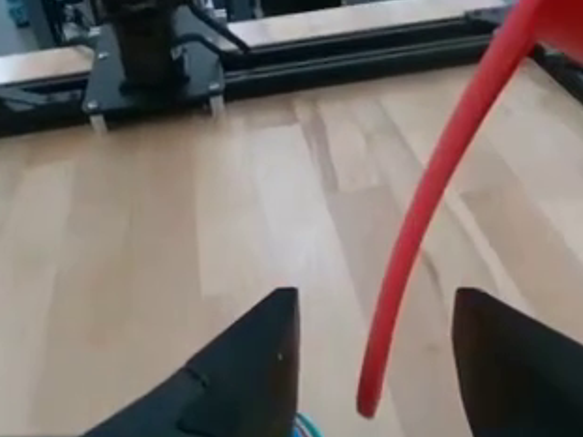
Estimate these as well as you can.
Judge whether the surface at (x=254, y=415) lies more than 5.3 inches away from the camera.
no
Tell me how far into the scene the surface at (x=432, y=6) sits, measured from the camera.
The estimated depth of the surface at (x=432, y=6) from the camera is 0.719 meters.
